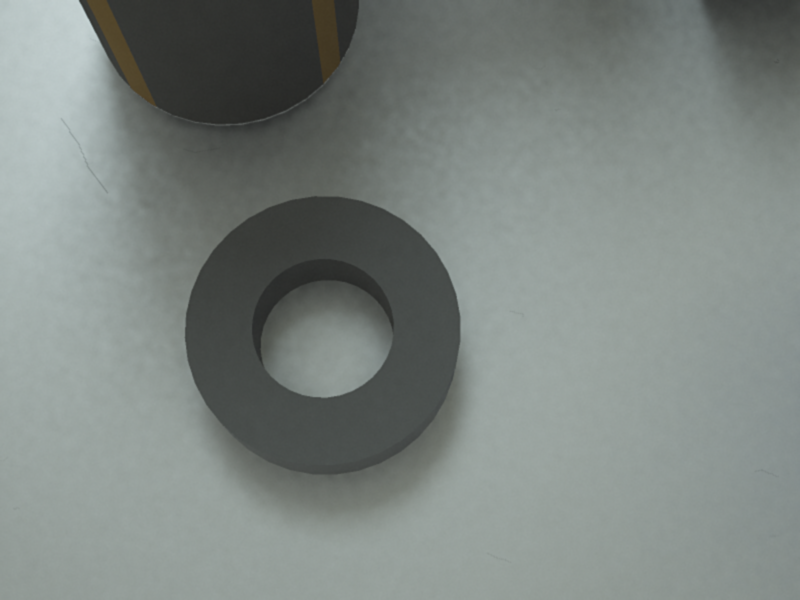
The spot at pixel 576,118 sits 32.1 cm from the camera.
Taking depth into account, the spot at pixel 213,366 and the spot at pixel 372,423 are 3.8 cm apart.
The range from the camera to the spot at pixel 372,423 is 28.3 cm.
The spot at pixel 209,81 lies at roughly 29.0 cm from the camera.
